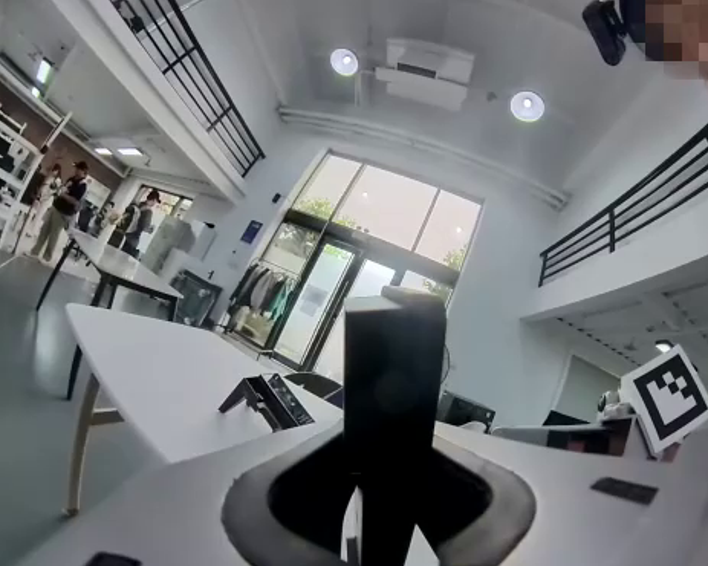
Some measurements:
- Between the handset at (393, 435) and point (242, 239), what's closest to the camera?
- The handset at (393, 435)
- What's farther from the viewpoint: point (430, 130) or point (187, 143)?
- Point (430, 130)
- Depth reading at point (442, 289) in feet?
- 12.3 ft
- From the camera, how far is point (401, 335) in feet?
- 0.2 ft
